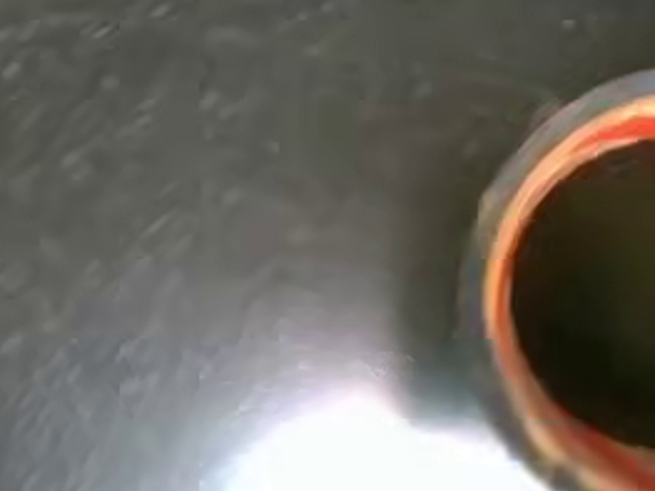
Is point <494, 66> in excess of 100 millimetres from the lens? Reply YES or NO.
YES
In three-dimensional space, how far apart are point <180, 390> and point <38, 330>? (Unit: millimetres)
about 44 millimetres
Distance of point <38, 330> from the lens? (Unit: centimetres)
about 23.3 centimetres
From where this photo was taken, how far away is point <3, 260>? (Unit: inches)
about 9.3 inches
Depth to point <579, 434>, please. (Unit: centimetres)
about 16.1 centimetres
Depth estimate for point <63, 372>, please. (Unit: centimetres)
about 23.1 centimetres
